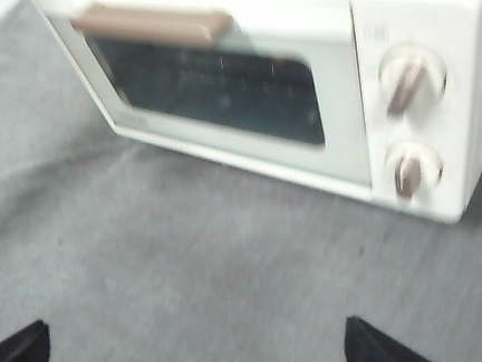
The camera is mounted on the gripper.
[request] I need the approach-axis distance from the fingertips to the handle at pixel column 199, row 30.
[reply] Approximately 24.1 cm
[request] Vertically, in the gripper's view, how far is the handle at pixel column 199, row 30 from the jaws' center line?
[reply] 6.5 cm up
